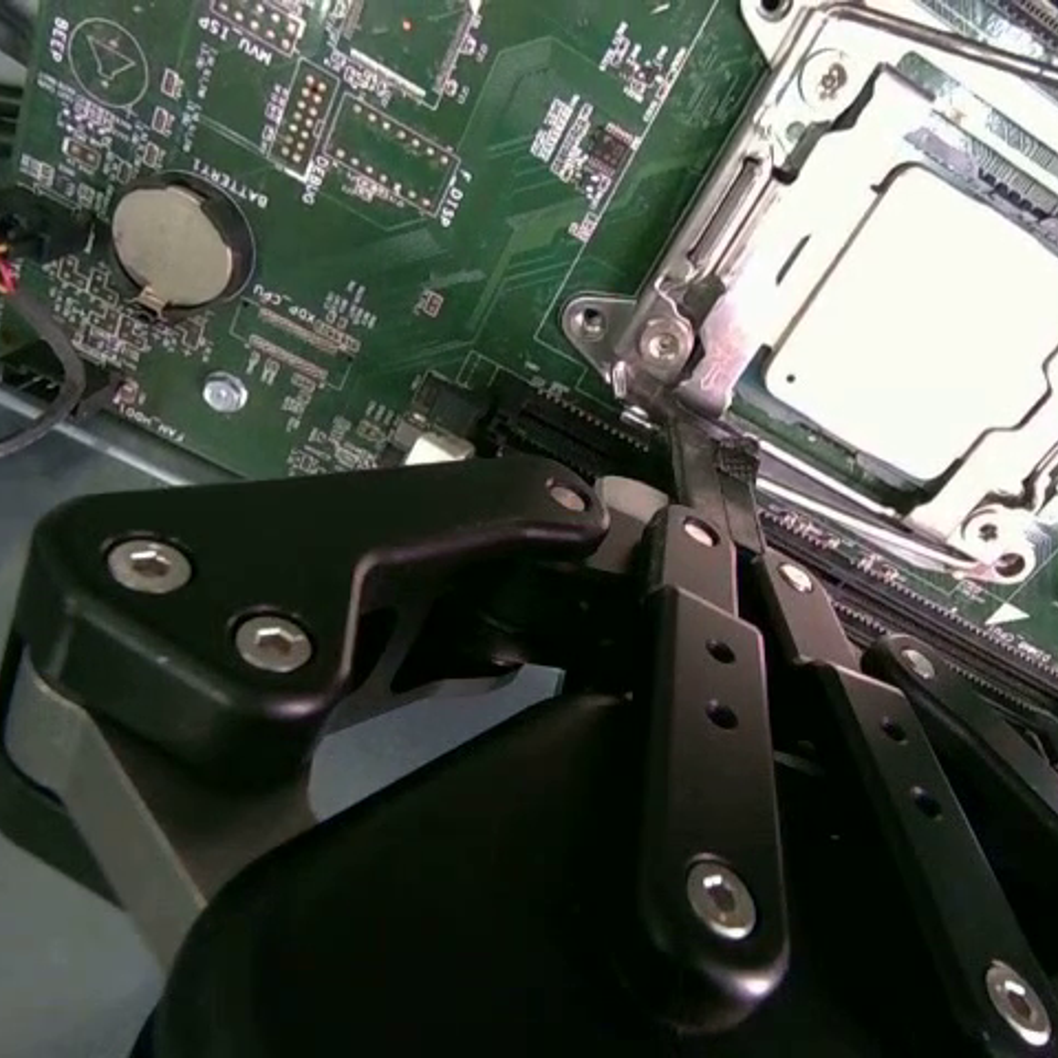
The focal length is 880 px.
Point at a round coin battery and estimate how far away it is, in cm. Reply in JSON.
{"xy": [181, 241], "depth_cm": 14.2}
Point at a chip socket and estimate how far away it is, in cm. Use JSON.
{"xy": [810, 100], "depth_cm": 12.7}
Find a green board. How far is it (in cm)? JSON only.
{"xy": [459, 245], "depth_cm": 14.6}
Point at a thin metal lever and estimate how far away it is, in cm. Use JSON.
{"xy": [847, 508], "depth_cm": 16.6}
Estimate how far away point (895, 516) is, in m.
0.161
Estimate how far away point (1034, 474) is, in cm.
15.7
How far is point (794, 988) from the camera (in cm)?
6.7
